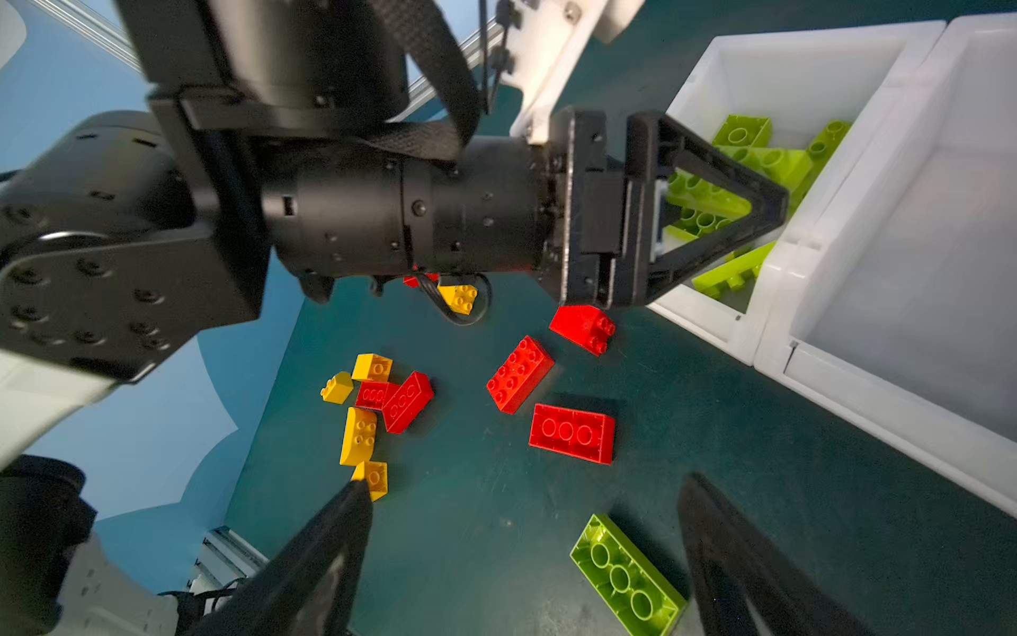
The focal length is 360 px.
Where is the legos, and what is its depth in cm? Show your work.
Pixel: (572, 432)
Edges: (531, 427), (613, 441)
Size in the image = √((613 - 531)² + (441 - 427)²) = 83 px
True size ≈ 6.8 cm
Depth = focal length × true size / size in the image = 360 × 6.8 / 83 = 29.5 cm
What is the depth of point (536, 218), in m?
0.13
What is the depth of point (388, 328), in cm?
53.5
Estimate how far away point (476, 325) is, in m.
0.42
